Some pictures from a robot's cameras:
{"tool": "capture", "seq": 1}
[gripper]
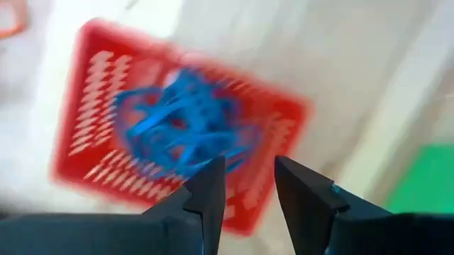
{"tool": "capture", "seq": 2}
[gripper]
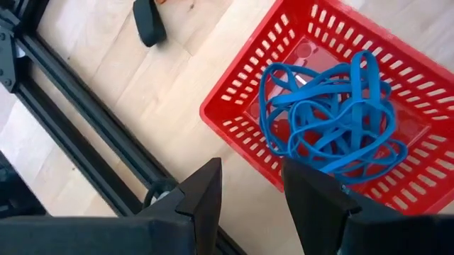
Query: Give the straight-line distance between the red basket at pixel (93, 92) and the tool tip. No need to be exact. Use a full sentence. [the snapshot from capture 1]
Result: Measured from the fingertips, the red basket at pixel (93, 92) is 5 in away.
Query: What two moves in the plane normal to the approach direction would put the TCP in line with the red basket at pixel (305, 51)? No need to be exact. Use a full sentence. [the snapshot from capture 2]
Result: The gripper is lined up with the red basket at pixel (305, 51) once it moves 2 in right and 2 in up.
